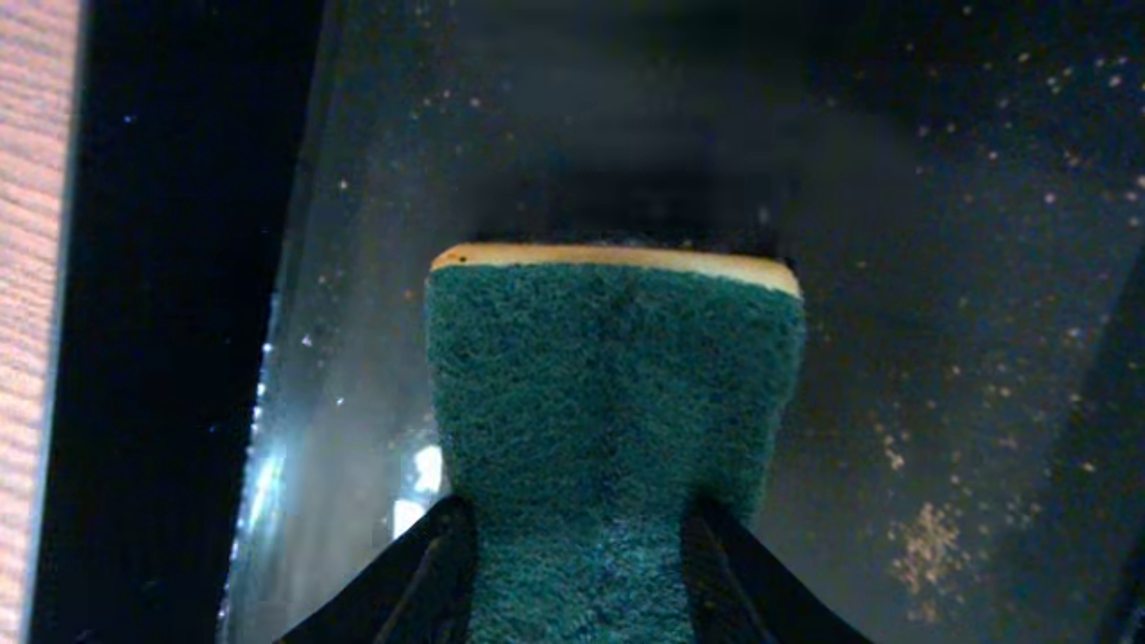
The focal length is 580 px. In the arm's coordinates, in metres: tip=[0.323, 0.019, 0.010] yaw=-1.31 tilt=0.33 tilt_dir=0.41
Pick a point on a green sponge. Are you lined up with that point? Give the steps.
Green sponge: pixel (614, 369)
Spot straight below the gripper: (571, 522)
Offset right in the picture ≈ 0.006 m
Offset up in the picture ≈ 0.027 m
Picture right, in the arm's axes = (cos(yaw), sin(yaw)) = (cos(-1.31), sin(-1.31)) = (0.258, -0.966)
Picture up, in the arm's axes = (-sin(yaw), cos(yaw)) = (0.966, 0.258)
Move = offset right × picture right + offset up × picture up = 0.006 × (0.258, -0.966) + 0.027 × (0.966, 0.258) = (0.028, 0.001) m
Goal = tip + move = (0.323, 0.019) + (0.028, 0.001) = (0.351, 0.020) m
Distance to move = √(0.028² + 0.001²) = 0.028 m
Lined up (within 0.02 m)? 0.028 ≥ 0.02, so no
